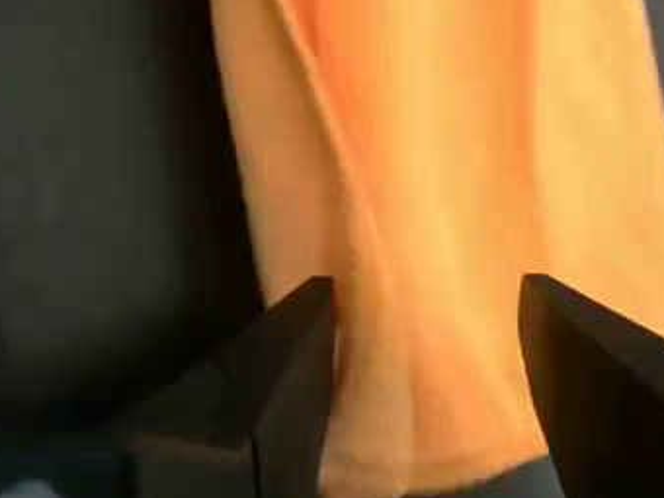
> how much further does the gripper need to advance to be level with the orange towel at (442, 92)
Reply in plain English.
4.0 cm from the fingertips.
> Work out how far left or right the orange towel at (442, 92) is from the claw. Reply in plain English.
0.6 cm to the right, approximately.
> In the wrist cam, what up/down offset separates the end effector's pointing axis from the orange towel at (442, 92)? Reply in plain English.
About 2.8 cm up.
